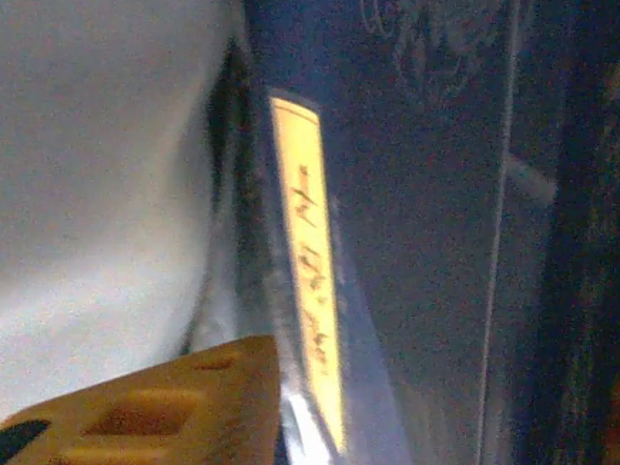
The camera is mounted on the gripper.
Work out how much the end effector should move sideways and vertically to point at the flat navy notebook at <416, 161>.
Options: 0.4 centimetres to the right / 3.4 centimetres down | 0.4 centimetres to the right / 3.4 centimetres up

0.4 centimetres to the right / 3.4 centimetres up

